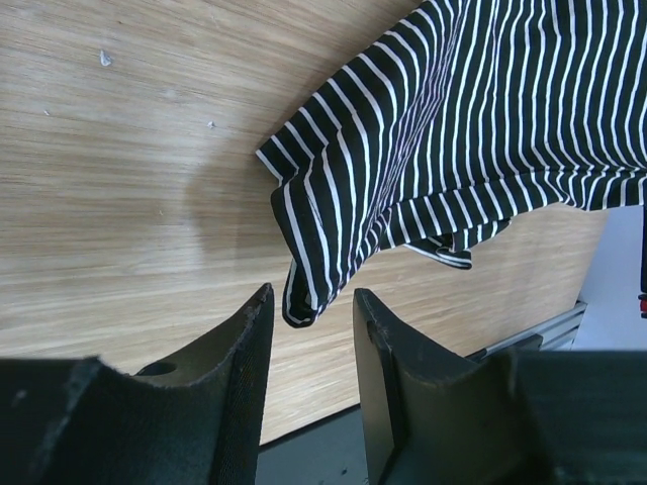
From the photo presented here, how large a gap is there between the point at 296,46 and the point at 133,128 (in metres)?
0.09

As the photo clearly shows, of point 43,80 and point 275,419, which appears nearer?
point 43,80

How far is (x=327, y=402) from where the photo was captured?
0.957 feet

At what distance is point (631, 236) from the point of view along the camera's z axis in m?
0.64

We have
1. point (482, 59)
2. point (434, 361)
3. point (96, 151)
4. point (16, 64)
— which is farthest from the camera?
point (482, 59)

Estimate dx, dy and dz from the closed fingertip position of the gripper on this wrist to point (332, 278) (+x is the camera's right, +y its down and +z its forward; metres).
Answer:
(0.007, -0.004, 0.017)

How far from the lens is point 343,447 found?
12.61 inches

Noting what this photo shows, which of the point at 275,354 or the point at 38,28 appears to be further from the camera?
the point at 275,354

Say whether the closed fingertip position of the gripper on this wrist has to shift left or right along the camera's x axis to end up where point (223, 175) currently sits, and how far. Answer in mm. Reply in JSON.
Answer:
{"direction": "left", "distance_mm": 43}

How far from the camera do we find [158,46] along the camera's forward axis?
14.9 centimetres

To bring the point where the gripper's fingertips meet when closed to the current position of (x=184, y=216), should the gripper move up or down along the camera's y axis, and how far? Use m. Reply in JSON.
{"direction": "up", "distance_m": 0.031}

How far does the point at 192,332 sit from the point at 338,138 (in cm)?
11.8

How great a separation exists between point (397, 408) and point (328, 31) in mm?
184

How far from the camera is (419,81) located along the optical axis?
0.20 m

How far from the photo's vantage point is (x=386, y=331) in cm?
9.8

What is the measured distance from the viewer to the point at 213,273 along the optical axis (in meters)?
0.20

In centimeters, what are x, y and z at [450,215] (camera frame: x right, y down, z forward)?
(7.7, -1.8, 24.2)

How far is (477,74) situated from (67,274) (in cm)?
23.9

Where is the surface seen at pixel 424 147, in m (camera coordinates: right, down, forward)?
(0.061, -0.060, 0.241)

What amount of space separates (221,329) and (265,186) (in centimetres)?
11.2

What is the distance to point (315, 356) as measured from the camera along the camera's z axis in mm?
267

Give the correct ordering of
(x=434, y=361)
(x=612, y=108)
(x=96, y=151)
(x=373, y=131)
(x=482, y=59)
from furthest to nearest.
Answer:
(x=612, y=108), (x=482, y=59), (x=373, y=131), (x=96, y=151), (x=434, y=361)

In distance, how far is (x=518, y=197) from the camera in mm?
238

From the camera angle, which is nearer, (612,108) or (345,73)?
(345,73)

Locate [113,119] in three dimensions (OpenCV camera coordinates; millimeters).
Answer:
(-79, -47, 147)

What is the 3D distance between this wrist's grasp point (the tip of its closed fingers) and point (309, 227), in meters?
0.03

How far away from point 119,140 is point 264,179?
0.07 metres
